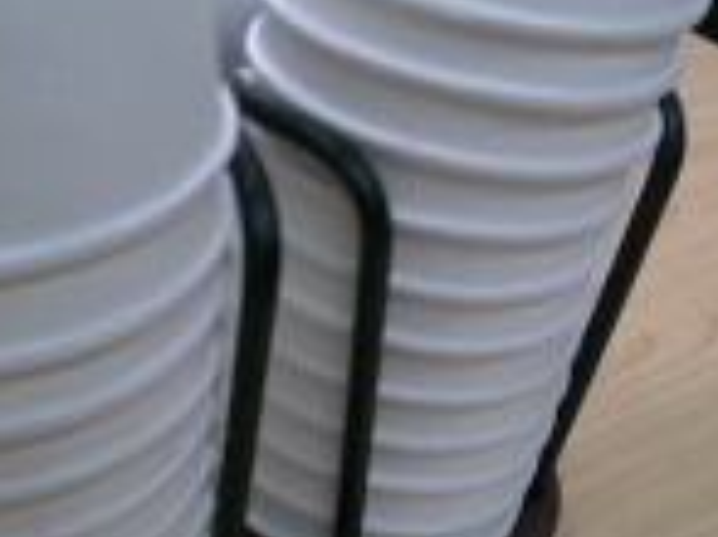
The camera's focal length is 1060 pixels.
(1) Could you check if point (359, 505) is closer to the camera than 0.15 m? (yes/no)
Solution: No.
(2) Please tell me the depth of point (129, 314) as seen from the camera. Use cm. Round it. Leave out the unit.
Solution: 15
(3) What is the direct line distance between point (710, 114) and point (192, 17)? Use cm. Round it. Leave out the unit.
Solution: 45
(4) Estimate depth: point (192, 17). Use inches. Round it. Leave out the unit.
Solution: 6
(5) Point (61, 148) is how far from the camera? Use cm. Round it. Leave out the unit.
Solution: 13
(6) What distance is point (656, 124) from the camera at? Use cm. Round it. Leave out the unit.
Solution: 22
